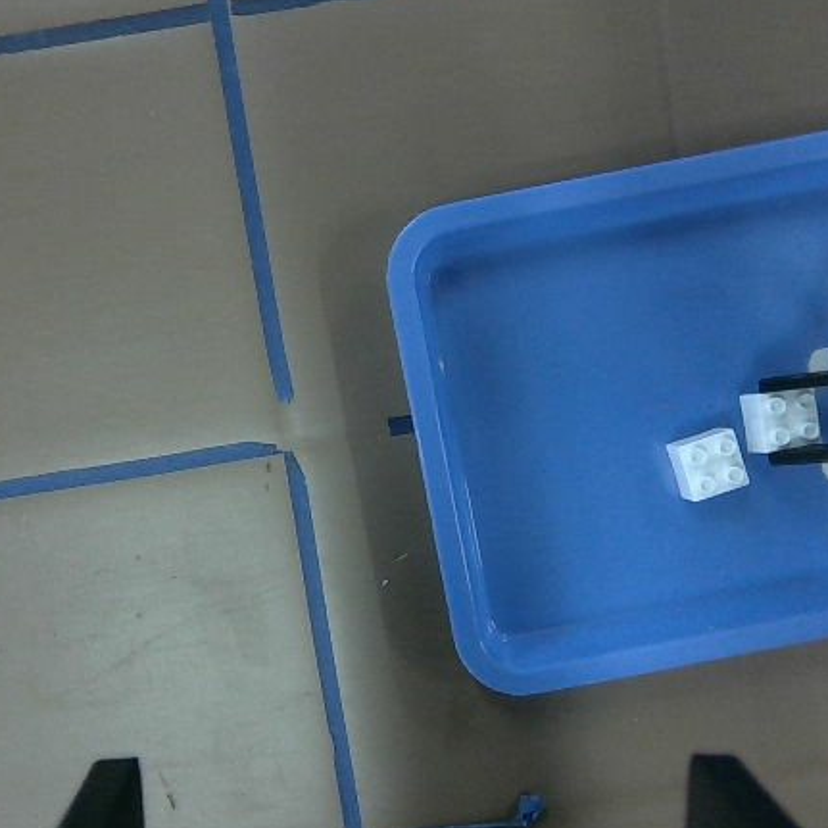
For the fingertips to be even with the block at pixel (706, 460), the arm must advance 33.4 centimeters.
